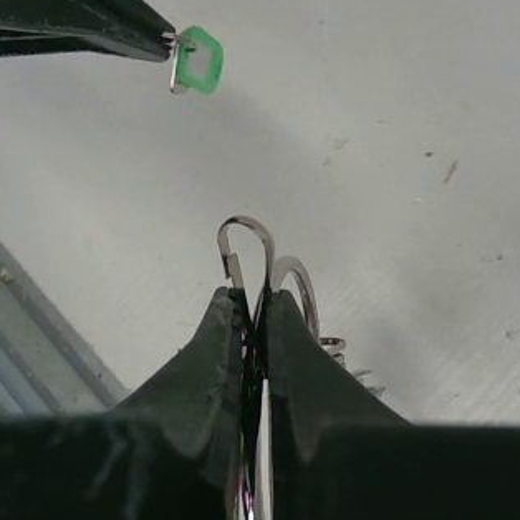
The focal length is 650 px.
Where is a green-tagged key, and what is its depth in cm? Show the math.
Pixel: (201, 53)
Endpoints: (195, 89), (202, 28)
Apparent span = √((202 - 195)² + (89 - 28)²) = 61 px
Actual span ≈ 2.3 cm
Distance from the camera = focal length × actual span / apparent span = 650 × 2.3 / 61 = 24.5 cm
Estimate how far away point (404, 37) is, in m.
0.396
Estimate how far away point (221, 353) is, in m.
0.100
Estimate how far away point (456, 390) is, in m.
0.356
